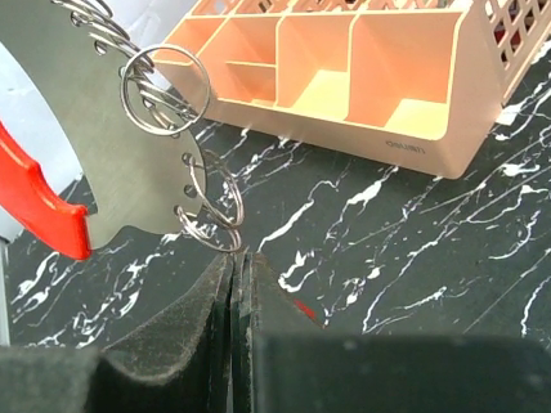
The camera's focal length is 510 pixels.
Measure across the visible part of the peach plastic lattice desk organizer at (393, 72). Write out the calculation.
Physical size ~ 34.3 cm
Opposite edges: (171, 34), (546, 34)
Size in the image = 546 - 171 = 375 px
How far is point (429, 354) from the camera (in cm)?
3.3
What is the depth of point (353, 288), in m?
0.334
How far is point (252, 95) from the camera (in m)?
0.502
